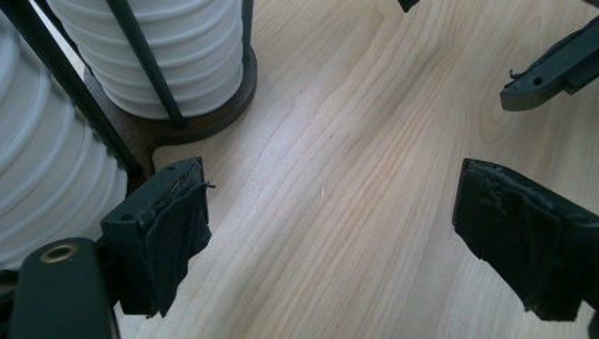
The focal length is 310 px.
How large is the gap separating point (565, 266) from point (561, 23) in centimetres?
34.6

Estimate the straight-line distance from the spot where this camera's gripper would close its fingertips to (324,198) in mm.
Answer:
76

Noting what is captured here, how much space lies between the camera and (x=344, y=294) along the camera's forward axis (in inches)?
6.45

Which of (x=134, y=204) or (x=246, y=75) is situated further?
(x=246, y=75)

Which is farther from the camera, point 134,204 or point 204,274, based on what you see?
point 204,274

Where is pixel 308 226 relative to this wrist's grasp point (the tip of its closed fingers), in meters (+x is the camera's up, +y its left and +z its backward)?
(-0.031, 0.005, -0.066)

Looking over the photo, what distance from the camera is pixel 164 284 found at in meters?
0.074

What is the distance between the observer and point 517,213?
0.069 m

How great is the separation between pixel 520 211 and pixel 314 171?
0.131 meters

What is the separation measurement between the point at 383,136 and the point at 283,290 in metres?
0.120

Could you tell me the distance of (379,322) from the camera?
160mm

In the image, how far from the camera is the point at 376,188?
0.193m

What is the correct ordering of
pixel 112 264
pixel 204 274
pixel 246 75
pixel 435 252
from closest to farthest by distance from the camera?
pixel 112 264, pixel 204 274, pixel 435 252, pixel 246 75

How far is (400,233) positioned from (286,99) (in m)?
0.116

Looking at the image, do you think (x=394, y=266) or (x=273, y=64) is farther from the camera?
(x=273, y=64)

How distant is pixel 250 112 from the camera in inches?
8.07

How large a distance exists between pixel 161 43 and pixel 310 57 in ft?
0.413

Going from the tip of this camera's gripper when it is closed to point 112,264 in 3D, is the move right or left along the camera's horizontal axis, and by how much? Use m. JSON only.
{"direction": "left", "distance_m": 0.049}

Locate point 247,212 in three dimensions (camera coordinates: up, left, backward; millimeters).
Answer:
(-24, 30, -176)

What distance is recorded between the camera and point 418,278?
6.79 inches

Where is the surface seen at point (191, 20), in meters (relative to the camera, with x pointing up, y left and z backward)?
(0.064, 0.046, -0.131)

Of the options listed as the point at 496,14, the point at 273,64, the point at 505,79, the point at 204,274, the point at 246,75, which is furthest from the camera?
the point at 496,14

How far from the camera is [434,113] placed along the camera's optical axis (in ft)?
0.739

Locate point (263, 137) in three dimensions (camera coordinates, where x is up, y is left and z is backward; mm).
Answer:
(21, 23, -198)

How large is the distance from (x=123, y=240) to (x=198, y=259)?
103 millimetres

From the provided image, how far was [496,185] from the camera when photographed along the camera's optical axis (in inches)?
2.96

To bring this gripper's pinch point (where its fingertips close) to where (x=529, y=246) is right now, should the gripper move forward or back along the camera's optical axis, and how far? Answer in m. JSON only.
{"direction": "back", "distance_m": 0.044}
